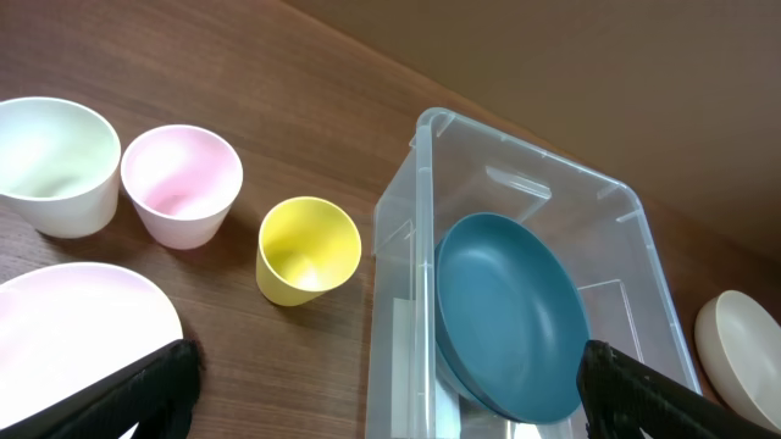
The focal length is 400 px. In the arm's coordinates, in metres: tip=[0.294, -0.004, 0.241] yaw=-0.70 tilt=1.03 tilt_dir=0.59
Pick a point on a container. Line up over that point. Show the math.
Container: pixel (472, 171)
Where the gripper would land: (244, 415)
Offset right in the picture ~ 0.167 m
Offset up in the picture ~ 0.221 m
Picture right, in the arm's axes = (cos(yaw), sin(yaw)) = (cos(-0.70), sin(-0.70)) = (0.765, -0.644)
Picture up, in the arm's axes = (-sin(yaw), cos(yaw)) = (0.644, 0.765)
Move = offset right * picture right + offset up * picture up = 0.167 * (0.765, -0.644) + 0.221 * (0.644, 0.765) = (0.270, 0.062) m
New position = tip + move = (0.294, -0.004) + (0.270, 0.062) = (0.564, 0.058) m
Distance to move = sqrt(0.270**2 + 0.062**2) = 0.277 m
Lined up already (within 0.02 m)? 0.277 >= 0.02, so no
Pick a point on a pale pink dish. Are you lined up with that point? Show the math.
Pale pink dish: pixel (88, 316)
Where the gripper would land: (244, 415)
Offset right in the picture ~ -0.118 m
Offset up in the picture ~ 0.058 m
Picture right, in the arm's axes = (cos(yaw), sin(yaw)) = (cos(-0.70), sin(-0.70)) = (0.765, -0.644)
Picture up, in the arm's axes = (-sin(yaw), cos(yaw)) = (0.644, 0.765)
Move = offset right * picture right + offset up * picture up = -0.118 * (0.765, -0.644) + 0.058 * (0.644, 0.765) = (-0.053, 0.120) m
New position = tip + move = (0.294, -0.004) + (-0.053, 0.120) = (0.241, 0.116) m
Distance to move = sqrt((-0.053)**2 + 0.120**2) = 0.131 m
Lined up (within 0.02 m)? 0.131 >= 0.02, so no
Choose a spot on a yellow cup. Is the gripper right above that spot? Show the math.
Yellow cup: pixel (310, 238)
Where the gripper would land: (244, 415)
Offset right in the picture ~ 0.027 m
Offset up in the picture ~ 0.140 m
Picture right, in the arm's axes = (cos(yaw), sin(yaw)) = (cos(-0.70), sin(-0.70)) = (0.765, -0.644)
Picture up, in the arm's axes = (-sin(yaw), cos(yaw)) = (0.644, 0.765)
Move = offset right * picture right + offset up * picture up = 0.027 * (0.765, -0.644) + 0.140 * (0.644, 0.765) = (0.111, 0.090) m
New position = tip + move = (0.294, -0.004) + (0.111, 0.090) = (0.405, 0.086) m
Distance to move = sqrt(0.111**2 + 0.090**2) = 0.143 m
Lined up (within 0.02 m)? 0.143 >= 0.02, so no
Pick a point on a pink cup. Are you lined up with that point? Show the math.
Pink cup: pixel (179, 170)
Where the gripper would land: (244, 415)
Offset right in the picture ~ -0.087 m
Offset up in the picture ~ 0.175 m
Picture right, in the arm's axes = (cos(yaw), sin(yaw)) = (cos(-0.70), sin(-0.70)) = (0.765, -0.644)
Picture up, in the arm's axes = (-sin(yaw), cos(yaw)) = (0.644, 0.765)
Move = offset right * picture right + offset up * picture up = -0.087 * (0.765, -0.644) + 0.175 * (0.644, 0.765) = (0.046, 0.190) m
New position = tip + move = (0.294, -0.004) + (0.046, 0.190) = (0.340, 0.186) m
Distance to move = sqrt(0.046**2 + 0.190**2) = 0.195 m
Lined up (within 0.02 m)? 0.195 >= 0.02, so no
